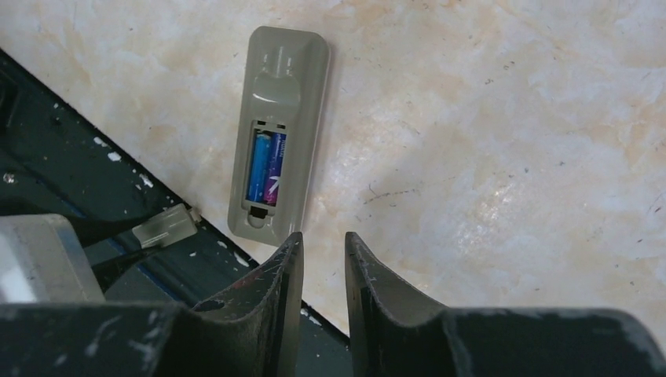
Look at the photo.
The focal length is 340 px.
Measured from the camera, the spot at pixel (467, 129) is 19.6cm away.
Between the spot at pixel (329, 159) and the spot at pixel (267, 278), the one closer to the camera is the spot at pixel (267, 278).
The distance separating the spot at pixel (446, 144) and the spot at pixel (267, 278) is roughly 14.7cm.
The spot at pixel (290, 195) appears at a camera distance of 20.9cm.
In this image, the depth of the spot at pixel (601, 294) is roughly 19.3cm.
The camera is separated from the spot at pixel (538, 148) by 18.9cm.
